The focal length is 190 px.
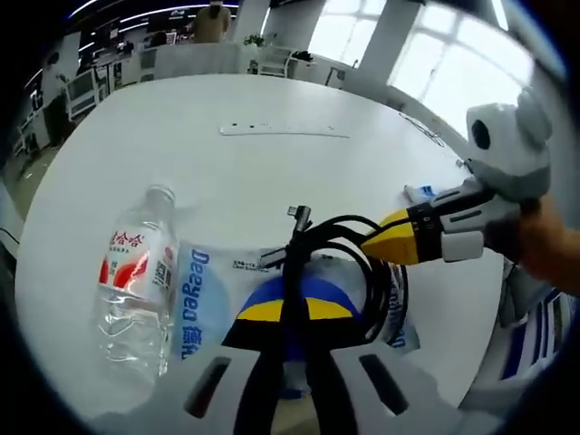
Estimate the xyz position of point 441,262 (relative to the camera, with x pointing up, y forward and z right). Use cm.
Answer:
(-7.8, 24.1, 24.3)

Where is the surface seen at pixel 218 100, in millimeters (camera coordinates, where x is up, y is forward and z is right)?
(293, 393, -194)

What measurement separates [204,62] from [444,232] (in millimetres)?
2761

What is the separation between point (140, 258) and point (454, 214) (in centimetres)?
21.5

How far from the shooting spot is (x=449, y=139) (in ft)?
5.05

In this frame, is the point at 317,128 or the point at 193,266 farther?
the point at 317,128

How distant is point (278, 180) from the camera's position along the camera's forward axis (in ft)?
0.82

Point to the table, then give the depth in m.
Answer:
(227,181), 0.223 m

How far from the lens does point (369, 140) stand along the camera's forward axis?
45.5 cm

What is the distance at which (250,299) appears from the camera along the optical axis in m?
0.13

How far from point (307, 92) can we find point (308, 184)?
22.44 inches

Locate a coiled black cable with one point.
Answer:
(337,223)

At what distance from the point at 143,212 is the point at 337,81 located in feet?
10.70

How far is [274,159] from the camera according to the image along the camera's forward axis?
0.28 metres

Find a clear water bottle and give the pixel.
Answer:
(136, 281)

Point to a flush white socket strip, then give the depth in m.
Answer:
(284,130), 0.348 m

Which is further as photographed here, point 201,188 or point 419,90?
point 419,90

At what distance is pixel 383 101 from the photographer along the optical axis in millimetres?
1345

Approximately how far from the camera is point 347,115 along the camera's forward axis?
1.827 feet

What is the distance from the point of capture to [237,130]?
30.9cm

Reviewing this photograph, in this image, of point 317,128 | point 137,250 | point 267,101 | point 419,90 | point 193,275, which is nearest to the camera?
point 137,250
